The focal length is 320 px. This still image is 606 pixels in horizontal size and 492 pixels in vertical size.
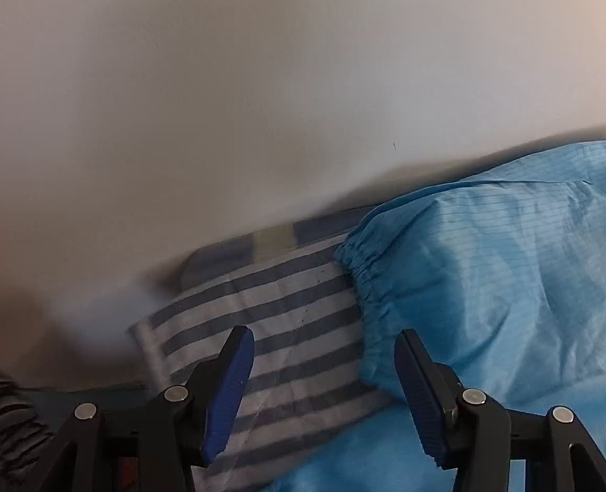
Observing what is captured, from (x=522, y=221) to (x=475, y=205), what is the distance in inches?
2.04

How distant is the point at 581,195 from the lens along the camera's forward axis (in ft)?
0.672

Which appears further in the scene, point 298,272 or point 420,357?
point 298,272

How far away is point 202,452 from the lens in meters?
0.058

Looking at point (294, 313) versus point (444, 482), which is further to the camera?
point (294, 313)

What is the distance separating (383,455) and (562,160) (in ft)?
0.965

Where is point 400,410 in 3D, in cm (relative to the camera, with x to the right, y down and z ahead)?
(6.1, 10.5, 17.3)

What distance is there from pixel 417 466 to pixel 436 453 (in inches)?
4.90

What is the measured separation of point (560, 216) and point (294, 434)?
0.275 meters

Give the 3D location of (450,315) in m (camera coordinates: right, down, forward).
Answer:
(0.089, 0.043, 0.173)

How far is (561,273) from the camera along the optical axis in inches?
7.43

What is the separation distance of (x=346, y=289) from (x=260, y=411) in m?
0.108

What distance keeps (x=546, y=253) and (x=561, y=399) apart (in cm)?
11.7

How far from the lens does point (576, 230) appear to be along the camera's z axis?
7.73 inches

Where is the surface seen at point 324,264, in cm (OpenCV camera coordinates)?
(1.6, 1.4, 23.7)

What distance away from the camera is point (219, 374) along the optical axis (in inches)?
3.34

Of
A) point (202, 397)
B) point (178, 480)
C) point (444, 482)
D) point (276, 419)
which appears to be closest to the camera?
point (178, 480)

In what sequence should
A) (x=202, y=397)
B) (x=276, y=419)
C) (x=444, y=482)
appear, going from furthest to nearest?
(x=276, y=419)
(x=444, y=482)
(x=202, y=397)

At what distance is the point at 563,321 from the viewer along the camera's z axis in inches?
6.87

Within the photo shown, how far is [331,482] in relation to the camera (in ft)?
0.475

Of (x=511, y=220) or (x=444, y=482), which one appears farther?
(x=511, y=220)

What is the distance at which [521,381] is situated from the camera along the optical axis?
16.8 centimetres

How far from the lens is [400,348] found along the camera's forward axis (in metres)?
0.099
